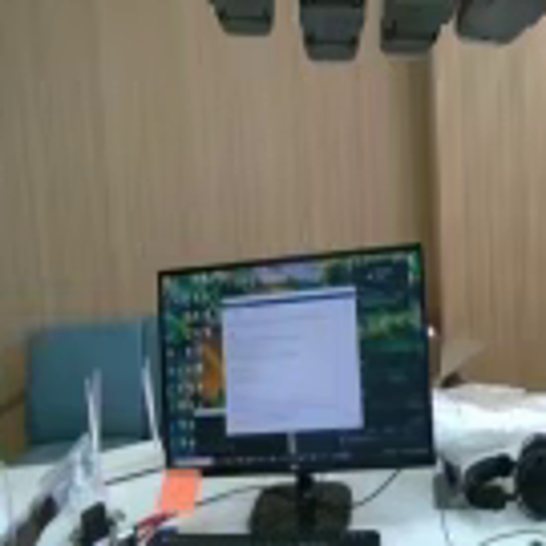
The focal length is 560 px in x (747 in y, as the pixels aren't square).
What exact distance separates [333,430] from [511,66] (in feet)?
6.528

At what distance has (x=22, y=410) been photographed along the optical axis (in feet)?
9.018

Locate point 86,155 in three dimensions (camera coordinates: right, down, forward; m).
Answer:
(-0.941, -0.449, 2.869)

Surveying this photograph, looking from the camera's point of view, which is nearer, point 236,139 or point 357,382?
point 357,382

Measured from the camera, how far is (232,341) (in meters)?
1.138

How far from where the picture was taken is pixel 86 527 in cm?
111.7

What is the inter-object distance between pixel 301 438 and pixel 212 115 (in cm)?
194.7

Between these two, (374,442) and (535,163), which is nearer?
(374,442)

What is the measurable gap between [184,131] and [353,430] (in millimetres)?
2008

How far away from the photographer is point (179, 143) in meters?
2.835

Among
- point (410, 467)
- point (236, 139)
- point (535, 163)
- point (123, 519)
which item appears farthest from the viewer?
point (236, 139)

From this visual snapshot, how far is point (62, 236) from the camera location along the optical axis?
9.510 feet

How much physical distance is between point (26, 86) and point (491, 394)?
8.407 feet

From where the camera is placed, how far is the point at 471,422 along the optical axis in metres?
1.107

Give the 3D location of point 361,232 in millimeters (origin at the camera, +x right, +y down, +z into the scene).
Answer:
(455, -155, 2807)

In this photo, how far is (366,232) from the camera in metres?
2.806

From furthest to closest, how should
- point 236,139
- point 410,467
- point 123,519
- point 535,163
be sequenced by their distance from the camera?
point 236,139 → point 535,163 → point 123,519 → point 410,467

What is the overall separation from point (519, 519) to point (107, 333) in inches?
81.12

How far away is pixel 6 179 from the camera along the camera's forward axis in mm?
2902

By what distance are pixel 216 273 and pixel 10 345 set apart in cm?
219.5

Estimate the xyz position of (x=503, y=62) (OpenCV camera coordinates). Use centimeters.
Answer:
(107.5, -74.0, 251.8)

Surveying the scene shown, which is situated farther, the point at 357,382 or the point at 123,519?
the point at 123,519

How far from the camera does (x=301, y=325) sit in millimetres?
1109
